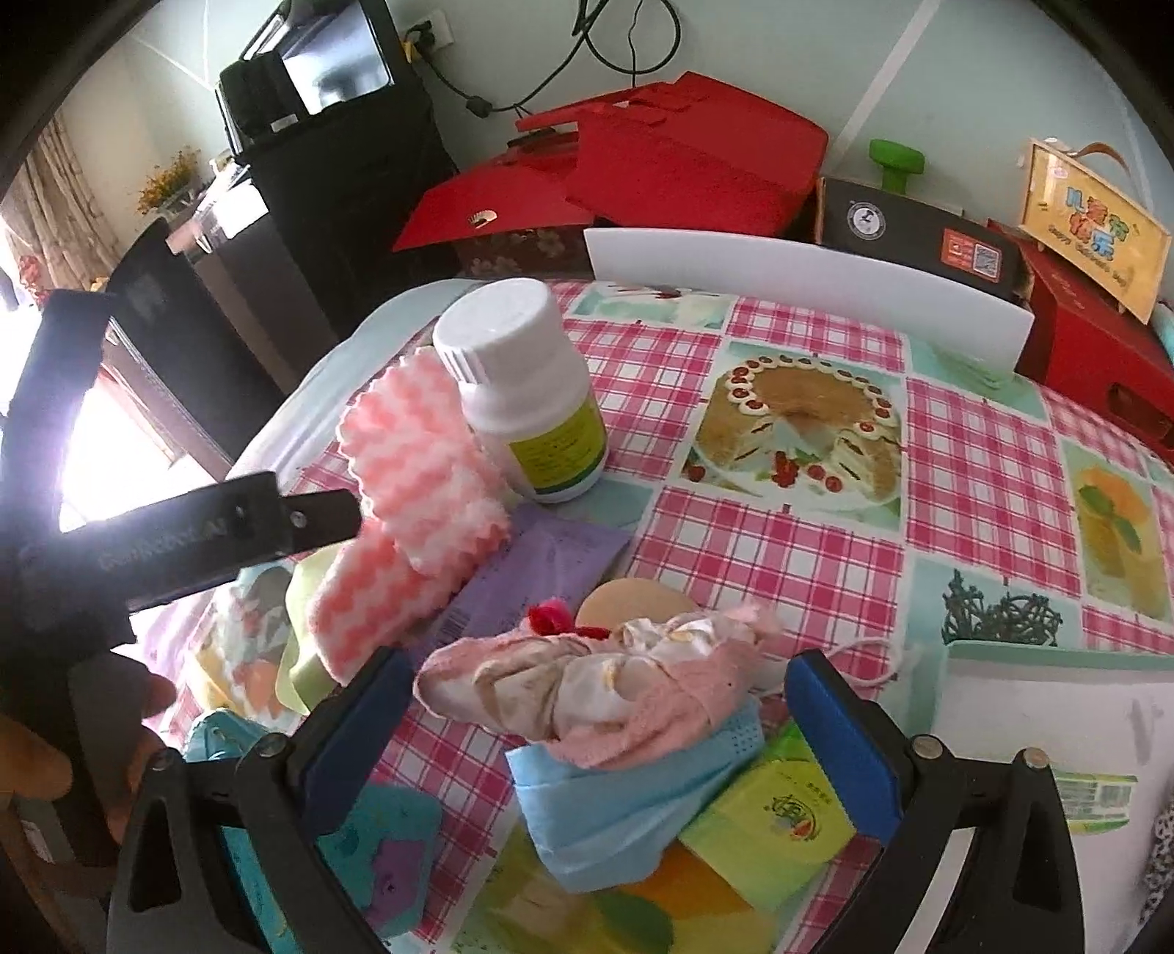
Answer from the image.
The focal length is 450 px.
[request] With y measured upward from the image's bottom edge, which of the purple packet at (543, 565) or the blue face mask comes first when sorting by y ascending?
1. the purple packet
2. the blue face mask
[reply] 2
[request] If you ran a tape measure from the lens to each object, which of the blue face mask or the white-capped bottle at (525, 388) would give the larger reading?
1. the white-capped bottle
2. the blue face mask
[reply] 1
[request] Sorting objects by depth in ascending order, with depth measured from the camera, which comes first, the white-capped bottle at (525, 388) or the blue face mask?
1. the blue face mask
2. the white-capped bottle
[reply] 1
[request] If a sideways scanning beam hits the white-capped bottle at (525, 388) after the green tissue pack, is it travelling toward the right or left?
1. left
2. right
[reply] 1
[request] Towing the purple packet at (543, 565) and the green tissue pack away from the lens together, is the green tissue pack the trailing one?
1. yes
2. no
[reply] 1
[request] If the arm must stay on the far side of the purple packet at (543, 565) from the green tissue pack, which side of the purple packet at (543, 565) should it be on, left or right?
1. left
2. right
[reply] 1
